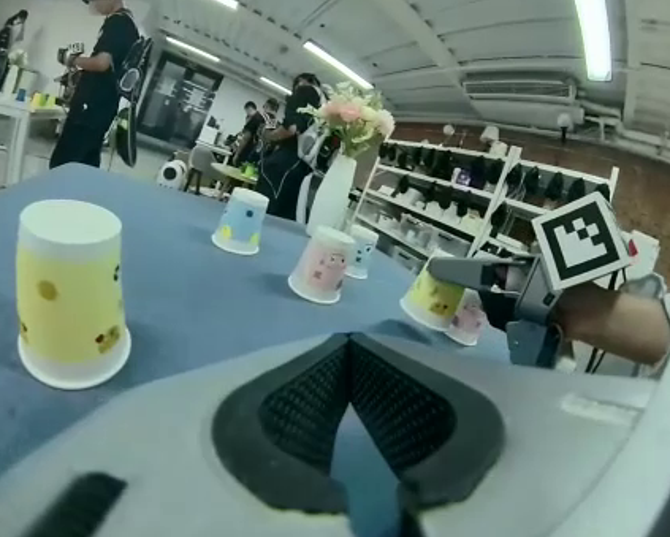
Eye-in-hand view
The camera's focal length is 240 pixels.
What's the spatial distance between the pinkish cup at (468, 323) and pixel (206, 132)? roughly 4.15 m
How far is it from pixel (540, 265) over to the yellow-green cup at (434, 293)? roughly 0.12 m
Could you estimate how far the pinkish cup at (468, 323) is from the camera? roughly 0.32 m
